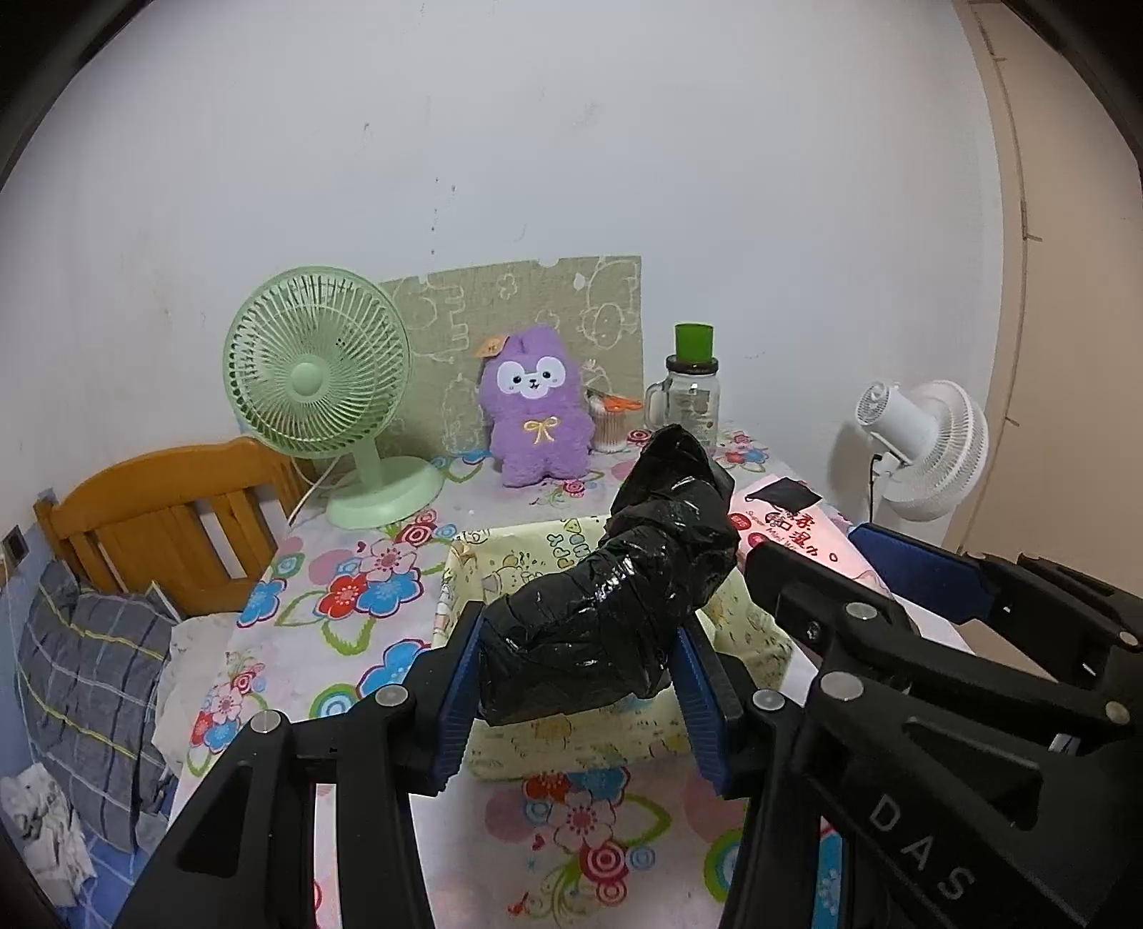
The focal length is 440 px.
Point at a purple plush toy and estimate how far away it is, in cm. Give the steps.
Position in the image: (536, 415)
Endpoints: (487, 417), (585, 395)
Span in pixels = √((585 − 487)² + (417 − 395)²) = 100 px
Real span ≈ 13.5 cm
Distance = focal length × real span / span in pixels = 440 × 13.5 / 100 = 59.4 cm
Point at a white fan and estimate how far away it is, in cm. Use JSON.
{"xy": [921, 444], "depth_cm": 61.4}
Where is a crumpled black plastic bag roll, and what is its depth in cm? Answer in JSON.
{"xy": [614, 592], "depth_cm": 9.9}
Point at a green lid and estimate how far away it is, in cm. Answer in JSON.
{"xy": [694, 344], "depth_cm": 52.9}
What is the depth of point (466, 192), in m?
0.49
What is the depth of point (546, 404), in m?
0.55
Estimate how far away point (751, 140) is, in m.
0.49
